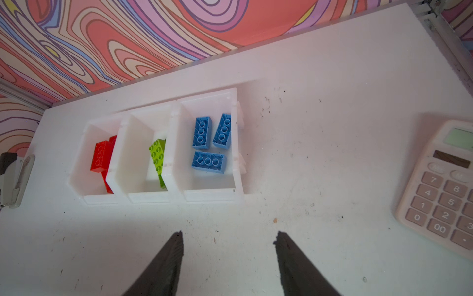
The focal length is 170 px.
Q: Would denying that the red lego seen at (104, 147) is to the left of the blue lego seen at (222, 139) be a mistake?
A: Yes.
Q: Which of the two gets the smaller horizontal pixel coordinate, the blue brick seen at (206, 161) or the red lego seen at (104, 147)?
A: The red lego.
